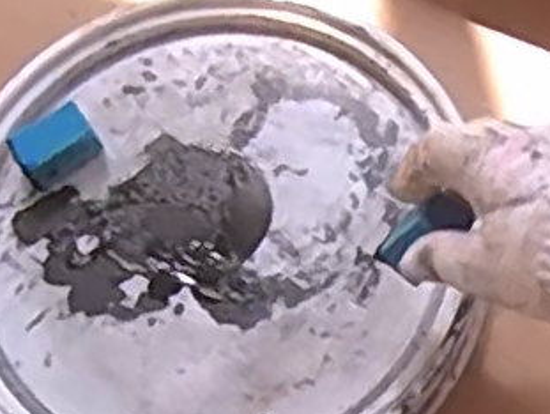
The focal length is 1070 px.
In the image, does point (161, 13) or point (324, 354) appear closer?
point (324, 354)

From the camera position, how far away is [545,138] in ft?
1.391

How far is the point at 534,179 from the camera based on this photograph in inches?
15.95

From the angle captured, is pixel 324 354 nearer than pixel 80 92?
Yes

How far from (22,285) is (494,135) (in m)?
0.284

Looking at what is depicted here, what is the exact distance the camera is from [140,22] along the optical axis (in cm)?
64.3

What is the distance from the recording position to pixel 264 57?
632 mm

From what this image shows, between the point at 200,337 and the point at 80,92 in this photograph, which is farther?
the point at 80,92

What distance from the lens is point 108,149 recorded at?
2.020ft

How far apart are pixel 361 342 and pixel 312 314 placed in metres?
0.031

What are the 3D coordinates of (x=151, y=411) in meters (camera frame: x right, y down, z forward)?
(-0.063, 0.104, 0.549)

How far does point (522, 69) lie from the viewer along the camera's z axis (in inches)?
25.08

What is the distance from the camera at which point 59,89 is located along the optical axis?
2.091 ft

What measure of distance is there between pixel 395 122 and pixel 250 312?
13.7 centimetres

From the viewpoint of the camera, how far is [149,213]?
595 mm

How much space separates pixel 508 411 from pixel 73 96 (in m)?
0.308

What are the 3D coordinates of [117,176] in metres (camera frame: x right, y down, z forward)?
(-0.088, -0.017, 0.609)

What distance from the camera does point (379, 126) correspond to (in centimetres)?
60.3

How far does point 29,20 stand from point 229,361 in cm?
28.5

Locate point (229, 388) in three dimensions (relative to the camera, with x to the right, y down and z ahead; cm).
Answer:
(-2.3, 9.3, 54.8)

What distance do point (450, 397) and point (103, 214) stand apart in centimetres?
21.5
